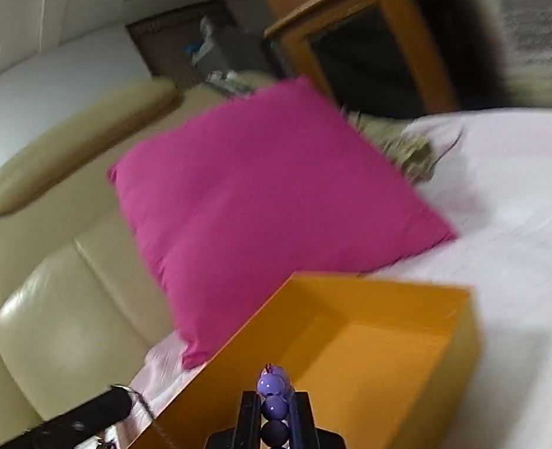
nearer the camera, the point at (366, 118) or the point at (382, 175): point at (382, 175)
the point at (27, 419) z-depth (cm): 49.6
shallower of the point at (273, 220) and the point at (456, 109): point at (273, 220)
real distance the point at (456, 109) to the point at (382, 175) (cm): 46.4
the point at (344, 105) camera depth (cm): 97.9
distance the point at (344, 105) to the point at (27, 419) (cm): 108.0
distance from camera to the point at (93, 360) (cm): 45.0
